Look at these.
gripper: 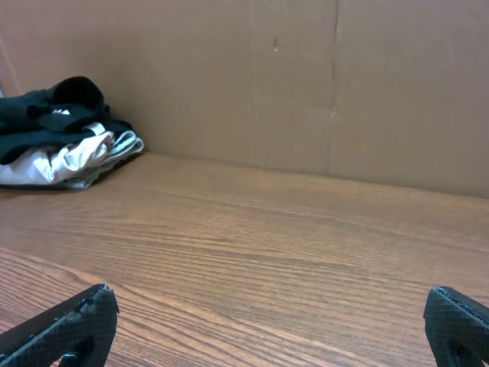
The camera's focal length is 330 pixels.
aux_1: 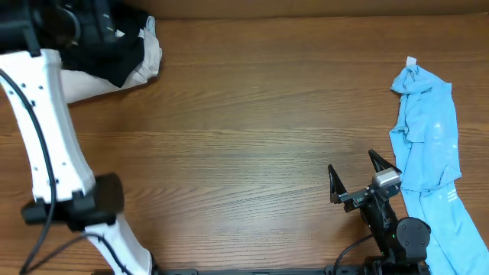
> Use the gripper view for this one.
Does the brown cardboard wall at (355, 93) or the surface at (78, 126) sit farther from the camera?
The surface at (78, 126).
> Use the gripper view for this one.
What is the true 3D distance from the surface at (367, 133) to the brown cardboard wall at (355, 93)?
7.6 centimetres.
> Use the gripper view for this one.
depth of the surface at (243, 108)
63.5 centimetres.
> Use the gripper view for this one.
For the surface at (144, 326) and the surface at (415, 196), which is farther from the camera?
The surface at (415, 196).
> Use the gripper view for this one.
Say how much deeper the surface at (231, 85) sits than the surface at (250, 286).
25.2 centimetres.
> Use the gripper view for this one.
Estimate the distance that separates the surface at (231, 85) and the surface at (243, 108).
4.9 centimetres.
